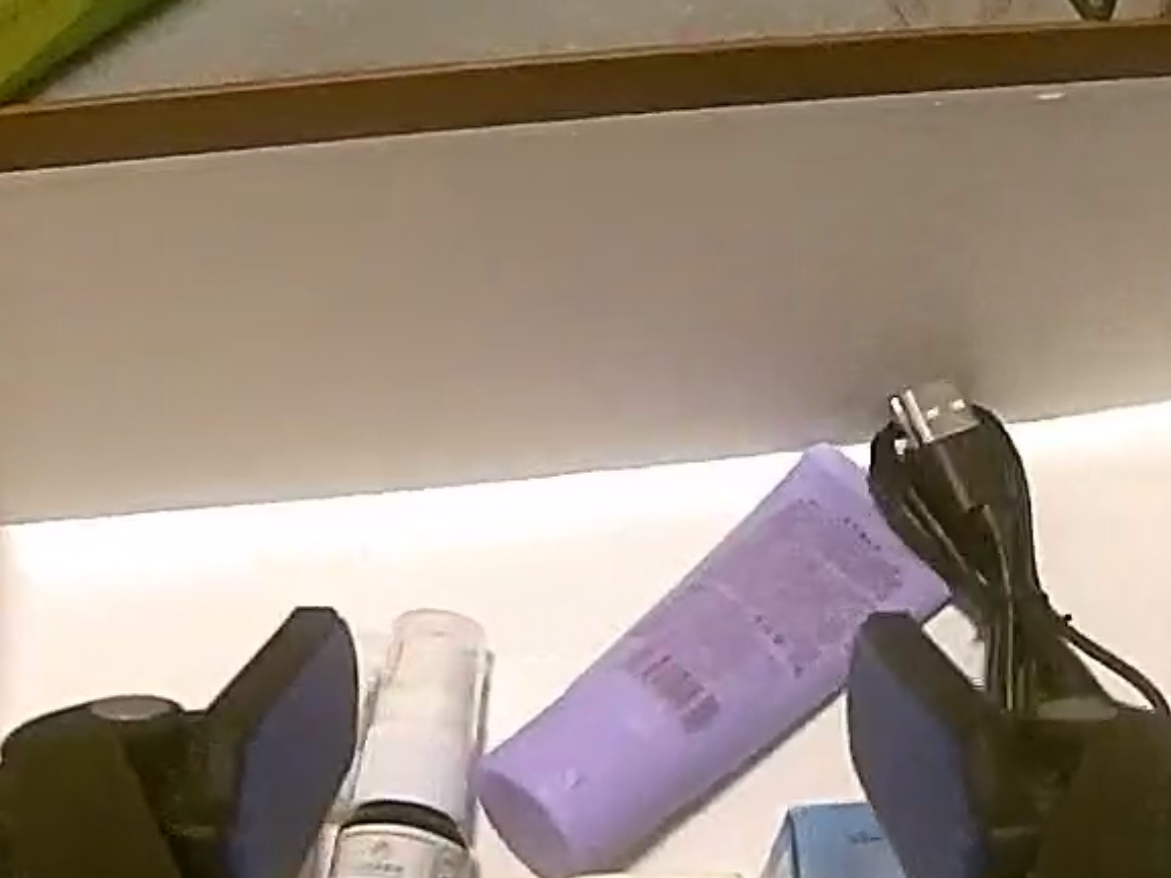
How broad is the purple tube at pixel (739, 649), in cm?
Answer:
roughly 3.3 centimeters
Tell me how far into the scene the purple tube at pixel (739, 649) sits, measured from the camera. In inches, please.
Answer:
roughly 10.8 inches
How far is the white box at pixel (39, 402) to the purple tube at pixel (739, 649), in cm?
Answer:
roughly 14.1 centimeters
